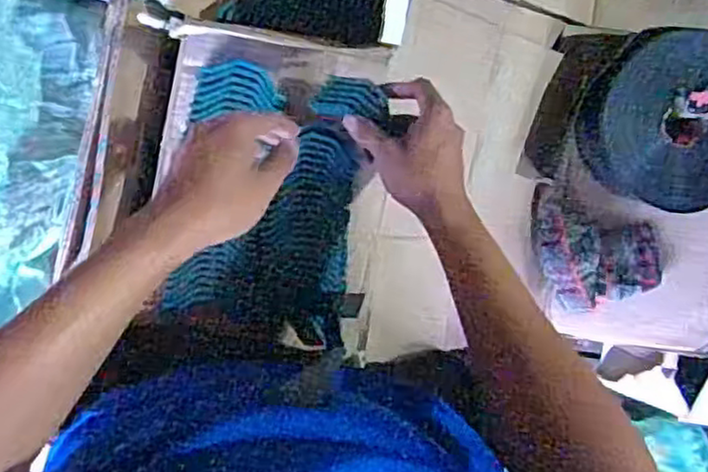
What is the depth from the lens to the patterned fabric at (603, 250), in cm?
88.2
